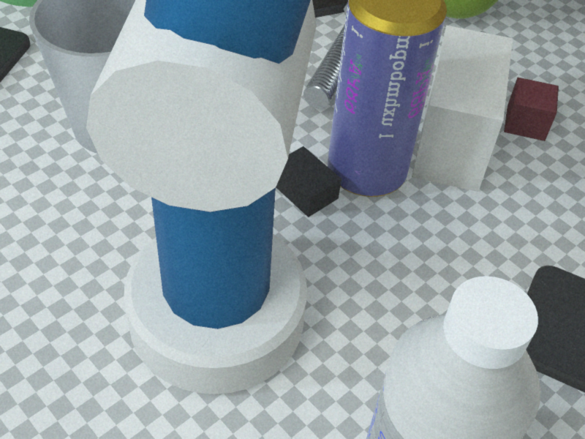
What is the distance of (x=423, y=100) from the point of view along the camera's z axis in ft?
1.516

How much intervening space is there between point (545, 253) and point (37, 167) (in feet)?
1.067

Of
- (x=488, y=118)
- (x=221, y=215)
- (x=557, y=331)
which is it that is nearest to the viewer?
(x=221, y=215)

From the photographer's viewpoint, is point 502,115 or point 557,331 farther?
point 502,115

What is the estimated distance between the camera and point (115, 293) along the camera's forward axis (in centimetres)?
45.5

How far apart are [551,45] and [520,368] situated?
1.337 ft

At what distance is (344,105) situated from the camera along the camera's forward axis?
46.6 cm

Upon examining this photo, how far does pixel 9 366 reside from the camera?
422mm

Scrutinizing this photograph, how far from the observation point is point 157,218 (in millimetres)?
360

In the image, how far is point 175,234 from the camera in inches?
13.91

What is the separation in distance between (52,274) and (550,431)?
0.943 ft

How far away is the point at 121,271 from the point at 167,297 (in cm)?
6.9

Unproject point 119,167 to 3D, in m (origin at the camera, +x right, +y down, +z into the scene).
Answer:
(-0.066, -0.020, 0.303)

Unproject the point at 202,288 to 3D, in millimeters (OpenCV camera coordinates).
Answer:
(-42, 33, 377)

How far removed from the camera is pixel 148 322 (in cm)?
40.3

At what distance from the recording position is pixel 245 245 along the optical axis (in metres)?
0.358

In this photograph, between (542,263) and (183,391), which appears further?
(542,263)
